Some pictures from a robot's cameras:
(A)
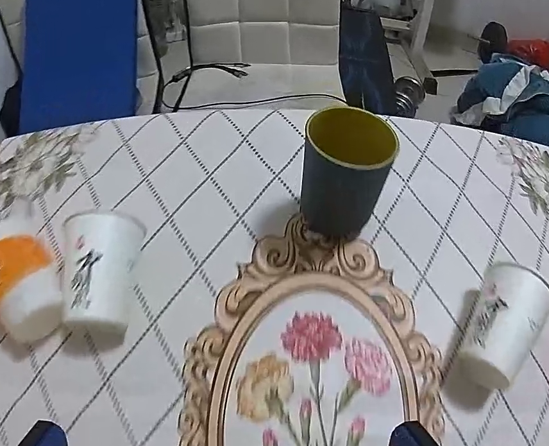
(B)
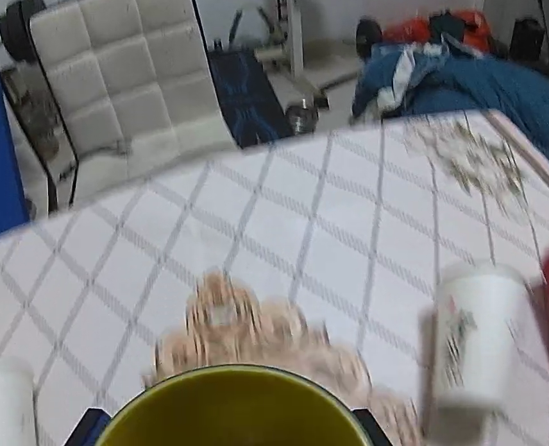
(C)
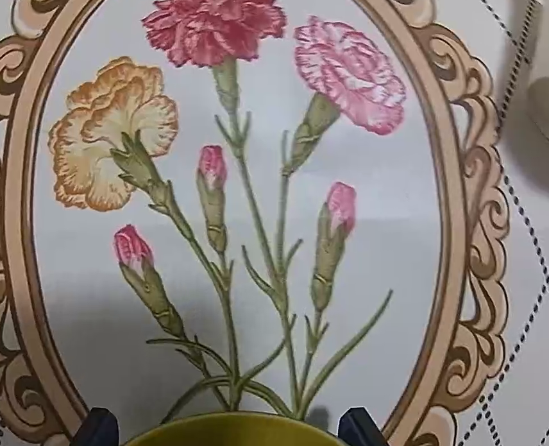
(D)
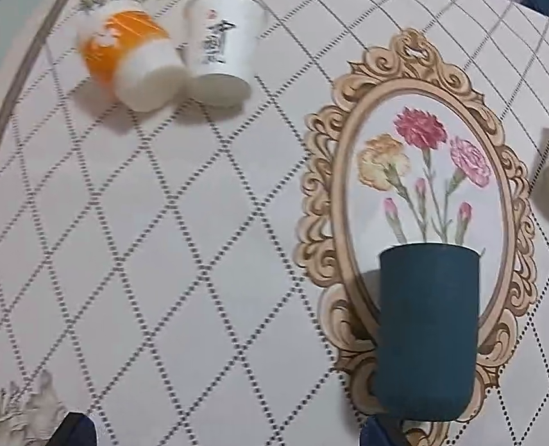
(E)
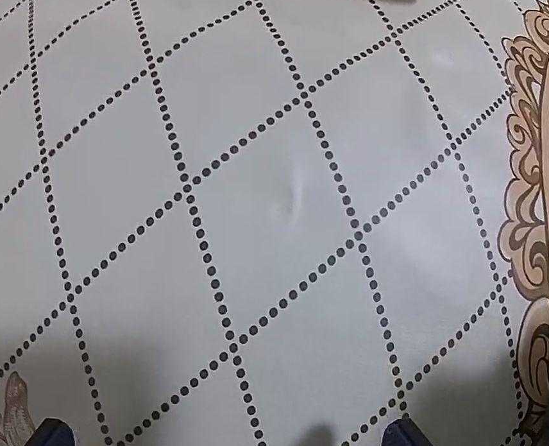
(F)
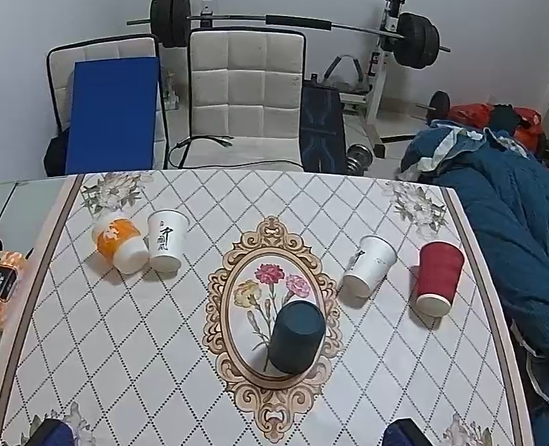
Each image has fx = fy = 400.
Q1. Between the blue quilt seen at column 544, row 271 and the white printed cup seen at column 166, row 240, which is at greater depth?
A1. That's the blue quilt.

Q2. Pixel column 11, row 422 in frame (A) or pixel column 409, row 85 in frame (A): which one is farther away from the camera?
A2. Pixel column 409, row 85 in frame (A) is more distant.

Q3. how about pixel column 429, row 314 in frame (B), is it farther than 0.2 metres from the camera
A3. yes

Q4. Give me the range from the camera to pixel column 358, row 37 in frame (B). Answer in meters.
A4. About 2.158 metres from the camera.

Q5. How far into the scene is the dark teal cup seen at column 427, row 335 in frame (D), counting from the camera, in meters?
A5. Approximately 0.202 metres.

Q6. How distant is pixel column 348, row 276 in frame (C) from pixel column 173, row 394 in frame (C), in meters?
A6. I'd say 0.070 metres.

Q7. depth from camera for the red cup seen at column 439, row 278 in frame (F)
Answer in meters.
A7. Somewhere near 0.606 metres.

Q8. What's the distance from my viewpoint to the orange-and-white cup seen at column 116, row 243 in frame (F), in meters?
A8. Looks like 0.588 metres.

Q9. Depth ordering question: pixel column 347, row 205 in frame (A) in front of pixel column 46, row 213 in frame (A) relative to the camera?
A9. yes

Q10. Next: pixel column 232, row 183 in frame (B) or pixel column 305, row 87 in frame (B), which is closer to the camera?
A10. Should be pixel column 232, row 183 in frame (B).

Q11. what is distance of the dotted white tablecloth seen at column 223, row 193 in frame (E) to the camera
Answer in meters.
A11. Estimated at 0.236 metres.

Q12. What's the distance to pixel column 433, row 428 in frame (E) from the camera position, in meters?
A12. Close to 0.211 metres.

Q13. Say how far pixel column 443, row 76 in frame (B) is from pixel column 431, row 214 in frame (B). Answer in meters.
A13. About 1.194 metres, straight-line.

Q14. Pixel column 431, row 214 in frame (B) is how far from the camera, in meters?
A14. Somewhere near 0.349 metres.

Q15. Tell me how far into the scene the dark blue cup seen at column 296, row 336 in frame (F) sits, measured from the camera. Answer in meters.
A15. It's roughly 0.470 metres from the lens.

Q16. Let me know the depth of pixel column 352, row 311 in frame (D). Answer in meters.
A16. The depth is 0.268 metres.

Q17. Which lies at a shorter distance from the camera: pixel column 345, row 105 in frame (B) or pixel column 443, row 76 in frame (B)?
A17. Looks like pixel column 443, row 76 in frame (B).

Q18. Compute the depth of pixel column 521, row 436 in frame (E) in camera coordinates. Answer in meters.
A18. Estimated at 0.212 metres.

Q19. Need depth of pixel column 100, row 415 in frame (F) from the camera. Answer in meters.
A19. Around 0.451 metres.

